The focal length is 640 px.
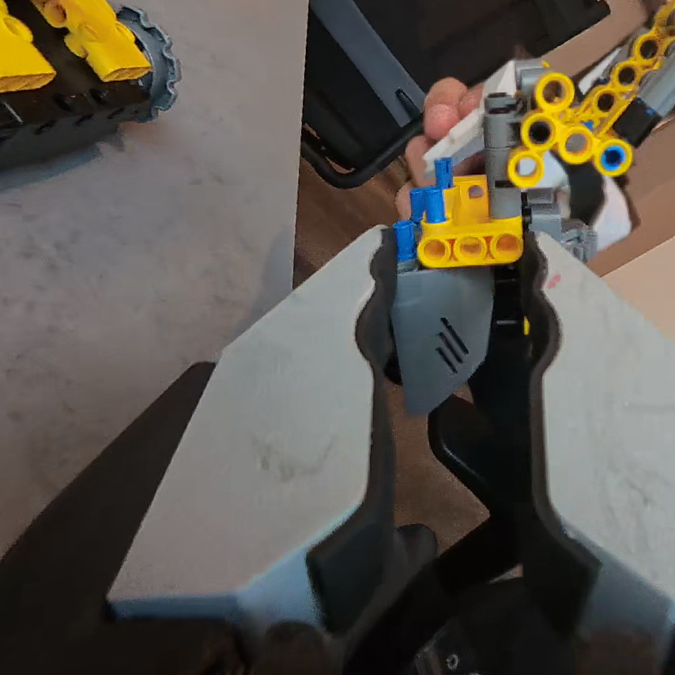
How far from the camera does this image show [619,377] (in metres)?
0.085

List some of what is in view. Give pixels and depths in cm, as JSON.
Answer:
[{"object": "desk", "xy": [31, 318], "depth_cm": 18.5}, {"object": "assembly", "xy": [439, 347], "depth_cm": 15.7}]

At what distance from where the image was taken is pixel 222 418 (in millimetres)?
90

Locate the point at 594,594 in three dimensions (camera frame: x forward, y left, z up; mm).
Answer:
(66, -28, -28)

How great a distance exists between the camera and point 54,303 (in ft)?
0.633

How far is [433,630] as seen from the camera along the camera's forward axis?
342 millimetres

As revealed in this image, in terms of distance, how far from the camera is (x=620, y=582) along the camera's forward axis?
0.063 meters

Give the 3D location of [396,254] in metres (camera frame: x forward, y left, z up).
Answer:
(0.131, -0.014, 0.017)

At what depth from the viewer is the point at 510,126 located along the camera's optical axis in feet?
0.428

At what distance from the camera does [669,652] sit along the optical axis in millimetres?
61

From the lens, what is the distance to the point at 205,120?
31.8 centimetres
